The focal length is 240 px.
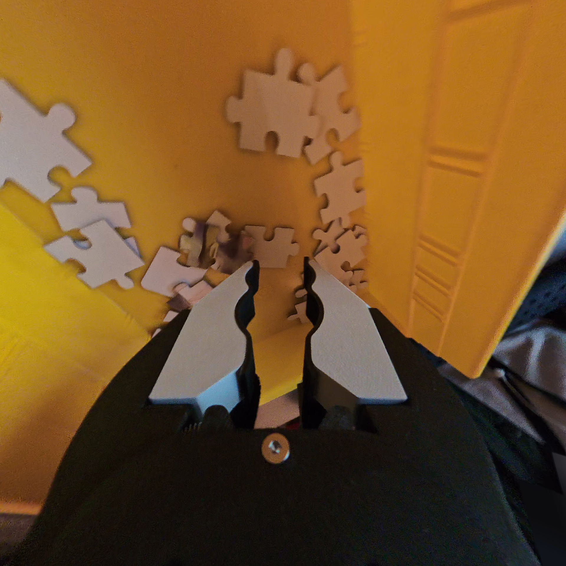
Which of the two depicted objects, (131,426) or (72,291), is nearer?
(131,426)

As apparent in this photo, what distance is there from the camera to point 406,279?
16.6 centimetres

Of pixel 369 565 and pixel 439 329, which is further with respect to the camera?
pixel 439 329

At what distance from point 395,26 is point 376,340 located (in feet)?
0.401

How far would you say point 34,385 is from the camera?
98 millimetres

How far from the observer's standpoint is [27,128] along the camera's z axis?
98mm

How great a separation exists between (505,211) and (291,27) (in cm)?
11.8

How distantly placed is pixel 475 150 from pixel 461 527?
0.112 metres

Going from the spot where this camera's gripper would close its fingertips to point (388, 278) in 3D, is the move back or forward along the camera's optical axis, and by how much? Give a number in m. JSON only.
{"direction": "forward", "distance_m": 0.033}

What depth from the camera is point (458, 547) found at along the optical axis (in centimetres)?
3.8

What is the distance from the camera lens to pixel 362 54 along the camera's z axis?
0.113 m

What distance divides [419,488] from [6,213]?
0.184 meters

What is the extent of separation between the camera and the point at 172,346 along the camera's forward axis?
7.8cm

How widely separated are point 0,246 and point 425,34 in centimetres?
19.2

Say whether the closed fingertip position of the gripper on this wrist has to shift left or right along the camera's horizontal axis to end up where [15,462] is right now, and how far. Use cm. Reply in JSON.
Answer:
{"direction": "left", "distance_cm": 9.5}

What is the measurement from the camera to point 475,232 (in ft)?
0.345

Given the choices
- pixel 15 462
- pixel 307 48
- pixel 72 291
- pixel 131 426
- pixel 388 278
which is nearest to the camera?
pixel 131 426

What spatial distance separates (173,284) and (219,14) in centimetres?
13.5

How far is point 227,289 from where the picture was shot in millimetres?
106

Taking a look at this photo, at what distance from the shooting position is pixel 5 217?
0.111 meters

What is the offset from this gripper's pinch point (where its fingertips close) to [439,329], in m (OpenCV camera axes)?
(0.106, 0.046, 0.007)

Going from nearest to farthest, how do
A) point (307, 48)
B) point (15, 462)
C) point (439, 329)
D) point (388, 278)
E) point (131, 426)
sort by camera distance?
point (131, 426), point (15, 462), point (307, 48), point (439, 329), point (388, 278)

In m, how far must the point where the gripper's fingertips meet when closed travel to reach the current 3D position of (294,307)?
0.067

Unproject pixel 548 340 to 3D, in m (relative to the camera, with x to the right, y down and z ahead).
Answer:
(0.383, 0.084, 0.342)

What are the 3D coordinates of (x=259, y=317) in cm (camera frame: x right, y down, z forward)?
(-2.0, 3.0, 20.4)

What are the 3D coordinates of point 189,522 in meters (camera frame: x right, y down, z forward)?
(-0.016, 0.041, 0.041)
